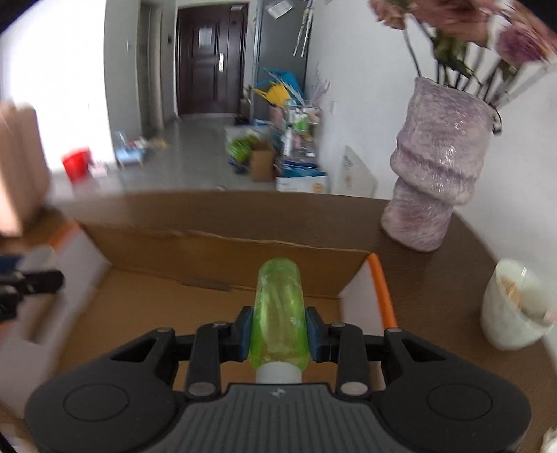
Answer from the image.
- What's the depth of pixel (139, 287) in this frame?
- 257 millimeters
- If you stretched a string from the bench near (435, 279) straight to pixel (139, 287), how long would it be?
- 374 millimeters
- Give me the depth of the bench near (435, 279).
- 308 millimeters
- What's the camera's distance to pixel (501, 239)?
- 352 millimeters
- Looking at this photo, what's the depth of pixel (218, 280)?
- 264 millimeters
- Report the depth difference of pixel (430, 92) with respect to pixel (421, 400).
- 181 millimeters
